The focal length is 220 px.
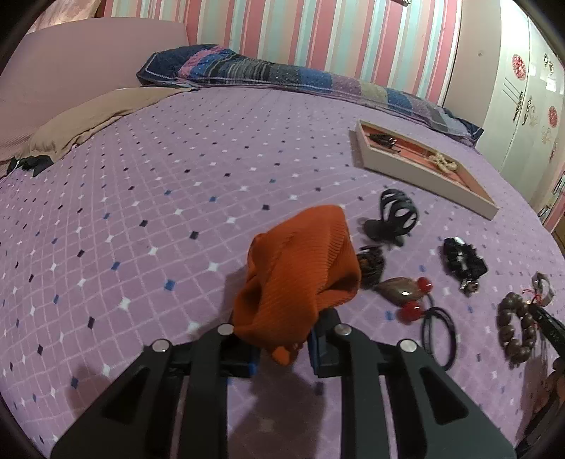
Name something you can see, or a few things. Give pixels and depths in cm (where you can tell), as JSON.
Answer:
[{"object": "orange knitted scrunchie", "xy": [300, 268], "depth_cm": 6.7}, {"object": "white tray", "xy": [424, 176], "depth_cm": 30.3}, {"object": "black scrunchie", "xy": [463, 261]}, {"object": "wooden bead bracelet", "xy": [512, 328]}]

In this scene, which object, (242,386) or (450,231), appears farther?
(450,231)

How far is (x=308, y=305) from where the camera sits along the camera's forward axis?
0.215 feet

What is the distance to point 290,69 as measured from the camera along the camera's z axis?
0.922 metres

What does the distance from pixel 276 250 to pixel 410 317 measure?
12.9cm

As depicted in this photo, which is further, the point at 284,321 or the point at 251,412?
the point at 251,412

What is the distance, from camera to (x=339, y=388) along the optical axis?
0.102 metres

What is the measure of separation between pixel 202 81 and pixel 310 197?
3.647 feet

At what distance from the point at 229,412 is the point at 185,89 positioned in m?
1.072

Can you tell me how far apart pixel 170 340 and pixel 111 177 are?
0.810 feet

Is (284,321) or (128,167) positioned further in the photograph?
(128,167)

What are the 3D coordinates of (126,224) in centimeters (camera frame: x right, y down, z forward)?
(-14.8, -0.7, 16.8)

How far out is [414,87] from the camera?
1.291 metres

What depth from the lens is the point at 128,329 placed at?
10.5 cm

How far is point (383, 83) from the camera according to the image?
1336 millimetres

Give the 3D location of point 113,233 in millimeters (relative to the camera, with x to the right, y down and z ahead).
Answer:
(-156, 2, 156)

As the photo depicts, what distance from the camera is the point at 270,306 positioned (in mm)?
66

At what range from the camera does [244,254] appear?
0.166 m
